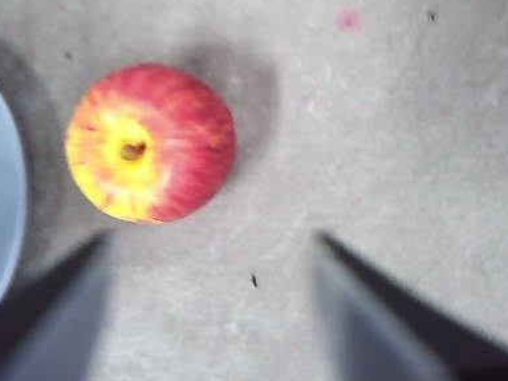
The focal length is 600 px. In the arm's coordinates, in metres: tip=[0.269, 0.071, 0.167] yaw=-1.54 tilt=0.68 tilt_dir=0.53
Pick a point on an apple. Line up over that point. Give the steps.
Apple: pixel (153, 142)
Where the gripper would land: (334, 252)
Error right in the image ≈ -0.064 m
Error up in the image ≈ 0.044 m
Image right, in the arm's axes = (cos(yaw), sin(yaw)) = (cos(-1.54), sin(-1.54)) = (0.031, -1.000)
Image up, in the arm's axes = (-sin(yaw), cos(yaw)) = (1.000, 0.031)
Move = error right × image right + error up × image up = -0.064 × (0.031, -1.000) + 0.044 × (1.000, 0.031) = (0.042, 0.065) m
Goal = tip + move = (0.269, 0.071) + (0.042, 0.065) = (0.311, 0.136) m
Length of the move = √(0.042² + 0.065²) = 0.077 m
Lined up before moving (within 0.02 m)? 0.077 ≥ 0.02, so no
